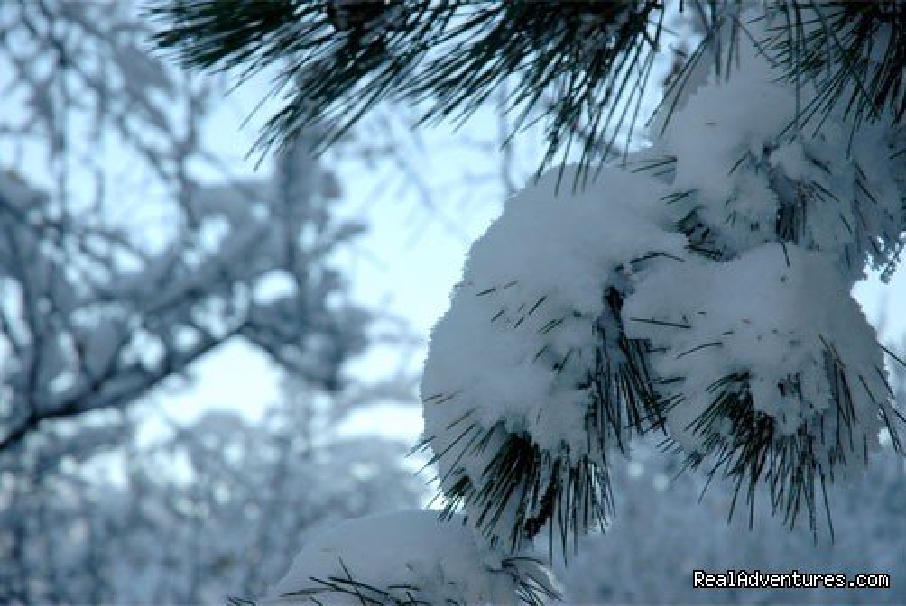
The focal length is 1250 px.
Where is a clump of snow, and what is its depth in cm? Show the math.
Location: (540, 345)
Opposite edges: (482, 529), (605, 172)
Size in the image = sqrt((605 - 482)**2 + (529 - 172)**2) = 378 px
Actual size ~ 25.0 cm
Distance from the camera = focal length * actual size / size in the image = 1250 * 25.0 / 378 = 82.7 cm
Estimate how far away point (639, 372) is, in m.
0.845
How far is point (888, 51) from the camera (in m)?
0.843
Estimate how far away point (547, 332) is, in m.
0.811
